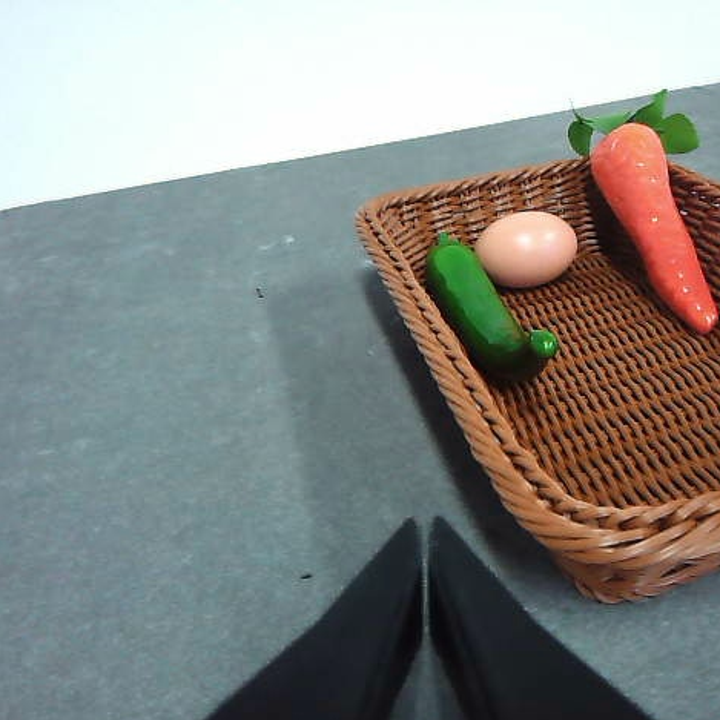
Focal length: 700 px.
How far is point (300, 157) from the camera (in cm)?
71.8
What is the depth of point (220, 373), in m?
0.393
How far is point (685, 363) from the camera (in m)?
0.340
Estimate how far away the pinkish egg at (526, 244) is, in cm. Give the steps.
Physical size ≈ 4.4 cm
Endpoints: (511, 213), (545, 282)
Size in the image = sqrt((545 - 511)^2 + (282 - 213)^2) = 77 px
Distance = focal length * physical size / size in the image = 700 * 4.4 / 77 = 40.0 cm
